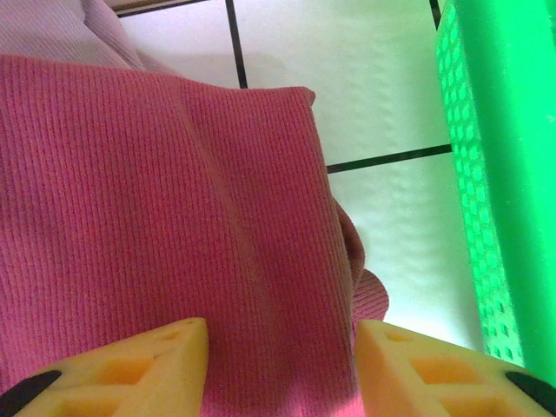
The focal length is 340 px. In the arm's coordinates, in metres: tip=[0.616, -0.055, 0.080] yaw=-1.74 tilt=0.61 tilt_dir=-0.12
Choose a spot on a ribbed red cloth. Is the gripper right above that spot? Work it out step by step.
Ribbed red cloth: pixel (165, 199)
Going straight down, the gripper lands at: (281, 333)
Error right in the image ≈ -0.035 m
Error up in the image ≈ 0.039 m
Image right, in the arm's axes = (cos(yaw), sin(yaw)) = (cos(-1.74), sin(-1.74)) = (-0.168, -0.986)
Image up, in the arm's axes = (-sin(yaw), cos(yaw)) = (0.986, -0.168)
Move = error right × image right + error up × image up = -0.035 × (-0.168, -0.986) + 0.039 × (0.986, -0.168) = (0.044, 0.028) m
Goal = tip + move = (0.616, -0.055) + (0.044, 0.028) = (0.660, -0.027) m
Length of the move = √(0.044² + 0.028²) = 0.052 m
Lined up (within 0.02 m)? 0.052 ≥ 0.02, so no
